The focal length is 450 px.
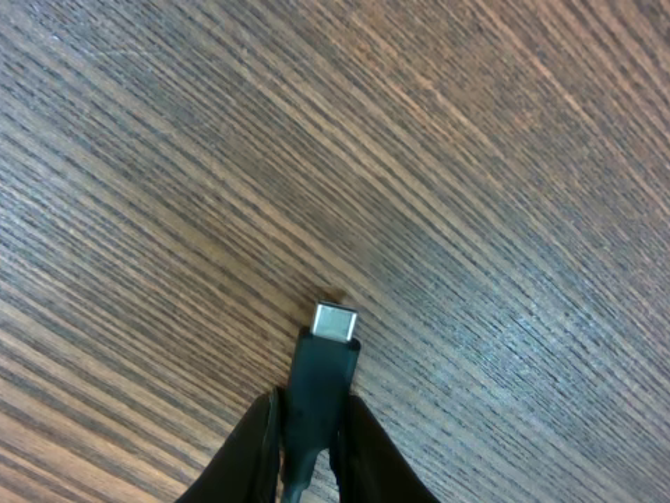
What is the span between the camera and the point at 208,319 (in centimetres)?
8.8

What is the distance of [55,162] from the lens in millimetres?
75

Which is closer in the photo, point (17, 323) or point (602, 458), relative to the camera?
point (17, 323)

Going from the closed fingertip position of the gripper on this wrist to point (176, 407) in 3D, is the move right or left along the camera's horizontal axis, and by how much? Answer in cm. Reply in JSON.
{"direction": "left", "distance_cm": 2.8}

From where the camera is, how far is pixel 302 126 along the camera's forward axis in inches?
3.08

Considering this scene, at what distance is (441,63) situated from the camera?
7.8cm

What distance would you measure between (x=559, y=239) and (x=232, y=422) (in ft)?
0.251

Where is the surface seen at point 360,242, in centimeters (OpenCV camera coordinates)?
(0.5, -0.2, 8.6)

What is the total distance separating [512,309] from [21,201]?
0.096 metres

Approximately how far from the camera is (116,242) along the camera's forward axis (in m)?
0.081

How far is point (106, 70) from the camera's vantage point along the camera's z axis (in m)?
0.072

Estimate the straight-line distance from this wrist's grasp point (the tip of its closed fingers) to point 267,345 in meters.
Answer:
0.018

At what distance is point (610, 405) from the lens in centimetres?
10.5

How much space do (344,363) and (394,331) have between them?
12 millimetres

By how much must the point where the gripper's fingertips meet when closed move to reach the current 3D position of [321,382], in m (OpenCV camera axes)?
(0.003, -0.009, -0.004)

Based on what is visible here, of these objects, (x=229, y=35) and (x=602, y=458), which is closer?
(x=229, y=35)

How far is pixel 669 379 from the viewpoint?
104 mm

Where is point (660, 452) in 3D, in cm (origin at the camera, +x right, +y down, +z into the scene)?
(7.7, 4.7, 11.1)

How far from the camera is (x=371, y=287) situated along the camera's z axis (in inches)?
3.51

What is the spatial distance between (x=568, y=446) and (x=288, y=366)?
2.71 inches

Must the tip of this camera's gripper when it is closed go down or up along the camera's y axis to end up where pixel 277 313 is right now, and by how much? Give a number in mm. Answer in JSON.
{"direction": "up", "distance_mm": 22}

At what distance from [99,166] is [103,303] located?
0.026m

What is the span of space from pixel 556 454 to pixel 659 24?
91 millimetres

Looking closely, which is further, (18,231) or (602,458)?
(602,458)

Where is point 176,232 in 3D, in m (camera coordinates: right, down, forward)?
(-0.029, -0.003, 0.082)
